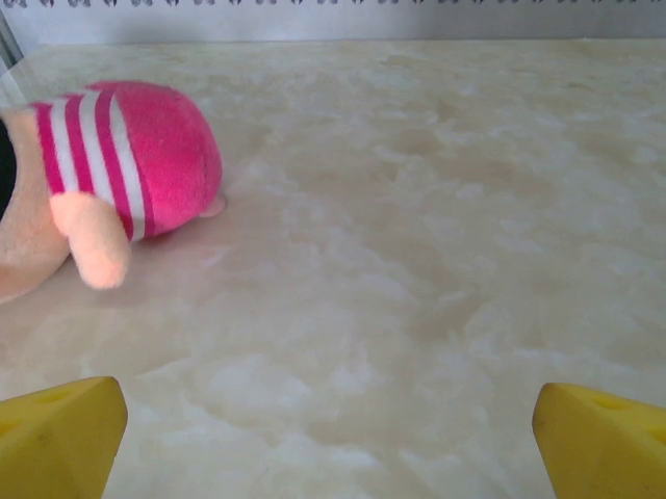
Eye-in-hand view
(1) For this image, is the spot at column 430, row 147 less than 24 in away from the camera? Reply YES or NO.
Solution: YES
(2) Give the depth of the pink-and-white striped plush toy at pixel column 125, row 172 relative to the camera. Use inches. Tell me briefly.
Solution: That's 6.9 in.
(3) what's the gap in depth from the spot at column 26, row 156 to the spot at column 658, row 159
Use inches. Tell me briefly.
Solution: 4.3 in more distance.
